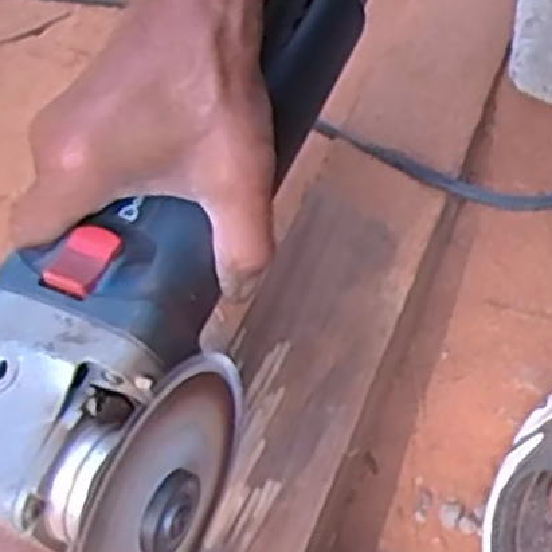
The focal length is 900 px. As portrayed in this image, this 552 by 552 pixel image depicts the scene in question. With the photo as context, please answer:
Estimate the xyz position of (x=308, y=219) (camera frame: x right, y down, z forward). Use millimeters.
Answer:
(16, -27, 443)

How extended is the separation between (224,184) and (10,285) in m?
0.080

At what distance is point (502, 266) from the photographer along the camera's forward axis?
47.0 cm

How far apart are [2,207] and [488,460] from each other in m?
0.294

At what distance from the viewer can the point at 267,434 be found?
1.204 ft

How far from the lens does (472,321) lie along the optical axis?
17.81 inches

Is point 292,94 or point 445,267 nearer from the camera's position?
point 292,94

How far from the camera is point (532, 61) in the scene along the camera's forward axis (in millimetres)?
487

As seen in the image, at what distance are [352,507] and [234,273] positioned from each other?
13.7 cm

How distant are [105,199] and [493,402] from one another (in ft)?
0.700

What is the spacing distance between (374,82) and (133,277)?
9.41 inches

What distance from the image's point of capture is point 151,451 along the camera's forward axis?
0.927ft

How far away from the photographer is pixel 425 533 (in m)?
0.391

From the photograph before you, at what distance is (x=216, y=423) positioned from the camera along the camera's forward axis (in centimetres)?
30.7

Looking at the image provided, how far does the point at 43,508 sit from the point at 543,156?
1.073 feet

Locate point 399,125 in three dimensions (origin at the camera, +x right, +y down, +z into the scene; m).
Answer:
(0.064, -0.078, 0.471)

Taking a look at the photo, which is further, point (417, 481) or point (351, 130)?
point (351, 130)

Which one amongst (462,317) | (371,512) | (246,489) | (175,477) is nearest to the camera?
(175,477)

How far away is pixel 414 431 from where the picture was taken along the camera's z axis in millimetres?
421

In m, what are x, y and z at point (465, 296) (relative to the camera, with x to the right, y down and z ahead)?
(0.097, 0.010, 0.461)

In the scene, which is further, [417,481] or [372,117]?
[372,117]

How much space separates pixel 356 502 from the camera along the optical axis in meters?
0.399

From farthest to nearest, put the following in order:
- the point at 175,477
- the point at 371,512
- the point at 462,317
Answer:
the point at 462,317 > the point at 371,512 > the point at 175,477
